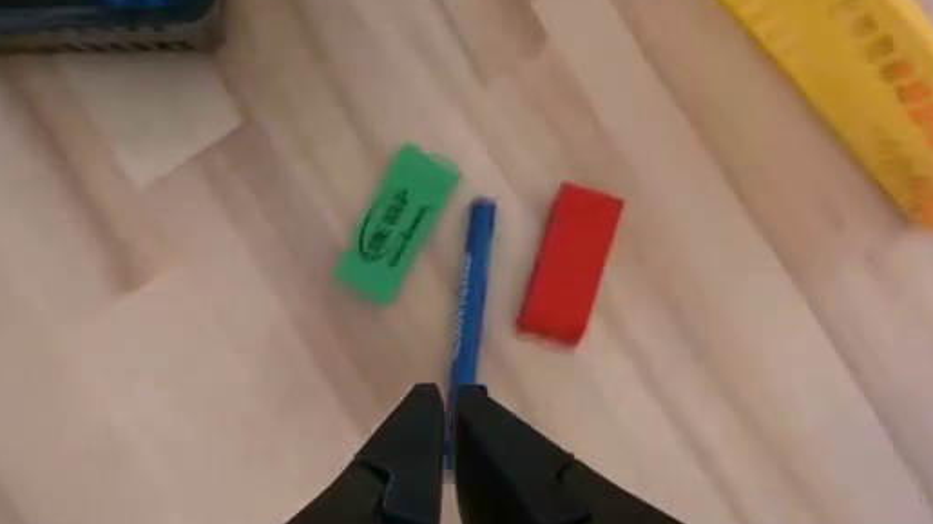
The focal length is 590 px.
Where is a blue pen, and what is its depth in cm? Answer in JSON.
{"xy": [482, 209], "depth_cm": 18.5}
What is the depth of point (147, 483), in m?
0.193
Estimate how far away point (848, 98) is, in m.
0.165
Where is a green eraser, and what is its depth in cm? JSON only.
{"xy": [423, 176], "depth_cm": 18.4}
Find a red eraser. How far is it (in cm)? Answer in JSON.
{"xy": [587, 211], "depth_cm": 18.3}
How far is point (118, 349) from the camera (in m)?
0.192
